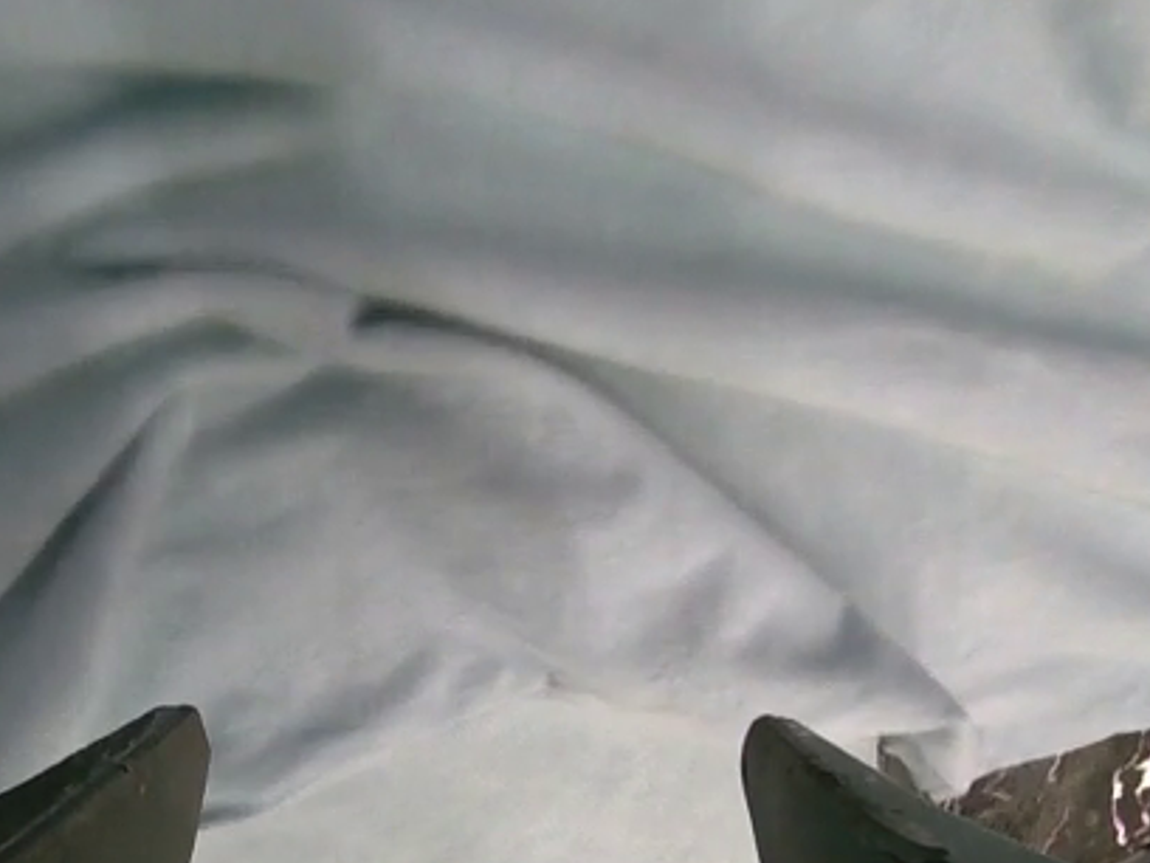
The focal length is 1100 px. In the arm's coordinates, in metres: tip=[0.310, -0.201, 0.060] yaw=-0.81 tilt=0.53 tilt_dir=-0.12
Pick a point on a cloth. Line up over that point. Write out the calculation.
Cloth: at (483, 469)
Where the gripper would land: (357, 571)
Offset right in the image ≈ 0.023 m
Offset up in the image ≈ 0.015 m
Image right, in the arm's axes = (cos(yaw), sin(yaw)) = (cos(-0.81), sin(-0.81)) = (0.689, -0.724)
Image up, in the arm's axes = (-sin(yaw), cos(yaw)) = (0.724, 0.689)
Move = offset right × image right + offset up × image up = 0.023 × (0.689, -0.724) + 0.015 × (0.724, 0.689) = (0.027, -0.006) m
New position = tip + move = (0.310, -0.201) + (0.027, -0.006) = (0.337, -0.207) m
Length of the move = √(0.027² + (-0.006)²) = 0.028 m
Lined up before moving (within 0.02 m)? 0.028 ≥ 0.02, so no
